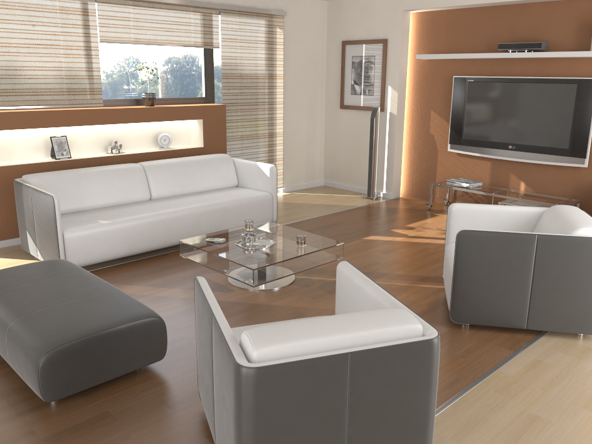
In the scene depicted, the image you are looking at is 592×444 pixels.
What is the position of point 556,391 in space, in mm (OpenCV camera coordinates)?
(1328, 865, 2833)

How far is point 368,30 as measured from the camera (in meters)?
7.03

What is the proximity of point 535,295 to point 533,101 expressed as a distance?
321 centimetres

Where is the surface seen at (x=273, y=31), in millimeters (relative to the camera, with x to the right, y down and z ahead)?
(-276, -2358, 6867)

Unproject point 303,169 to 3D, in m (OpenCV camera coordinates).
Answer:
(0.10, -0.73, 7.72)

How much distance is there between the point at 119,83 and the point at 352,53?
120 inches

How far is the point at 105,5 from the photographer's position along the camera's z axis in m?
5.38

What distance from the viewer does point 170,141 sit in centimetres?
620

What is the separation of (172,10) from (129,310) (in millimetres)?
4014

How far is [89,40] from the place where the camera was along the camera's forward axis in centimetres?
534

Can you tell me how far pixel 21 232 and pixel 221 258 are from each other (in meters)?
1.85

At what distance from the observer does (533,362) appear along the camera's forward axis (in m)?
3.12

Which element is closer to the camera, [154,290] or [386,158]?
[154,290]

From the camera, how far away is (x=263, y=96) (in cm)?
695

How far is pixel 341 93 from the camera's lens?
24.6ft

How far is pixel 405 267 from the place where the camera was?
464cm

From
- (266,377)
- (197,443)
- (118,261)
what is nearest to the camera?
(266,377)

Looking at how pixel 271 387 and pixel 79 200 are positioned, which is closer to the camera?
pixel 271 387

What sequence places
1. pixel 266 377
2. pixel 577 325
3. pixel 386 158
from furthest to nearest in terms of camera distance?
pixel 386 158, pixel 577 325, pixel 266 377

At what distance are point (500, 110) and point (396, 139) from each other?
136cm

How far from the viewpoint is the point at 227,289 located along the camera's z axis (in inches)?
163

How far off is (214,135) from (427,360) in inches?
195

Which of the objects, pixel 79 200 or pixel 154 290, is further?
pixel 79 200
